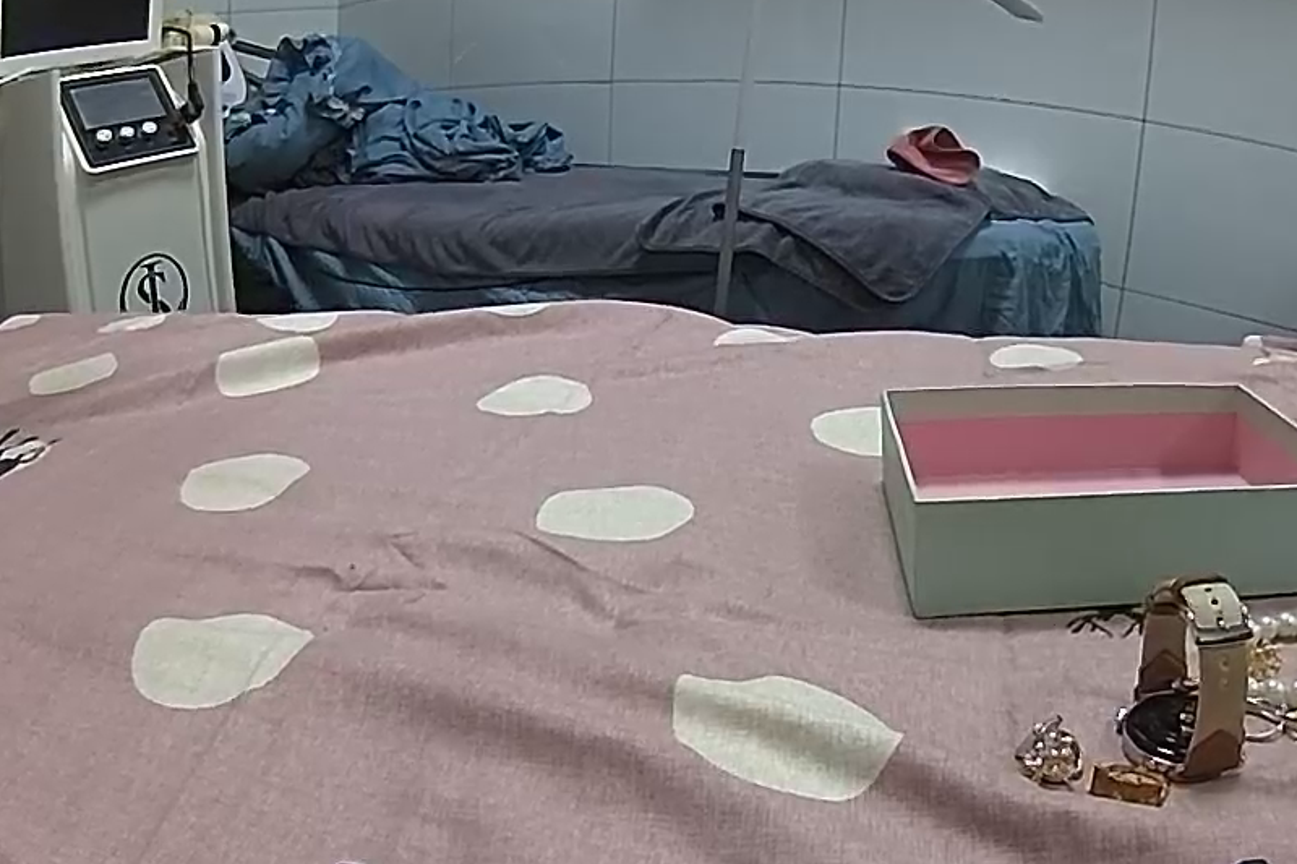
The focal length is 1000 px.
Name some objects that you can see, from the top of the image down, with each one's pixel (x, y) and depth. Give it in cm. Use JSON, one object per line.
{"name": "blue crumpled blanket", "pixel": [326, 111], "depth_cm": 168.8}
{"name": "brown strap wristwatch", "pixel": [1185, 720], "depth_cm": 29.7}
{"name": "gold hair claw clip", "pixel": [1051, 756], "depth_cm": 29.1}
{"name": "small brown hair clip", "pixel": [1140, 785], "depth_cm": 27.3}

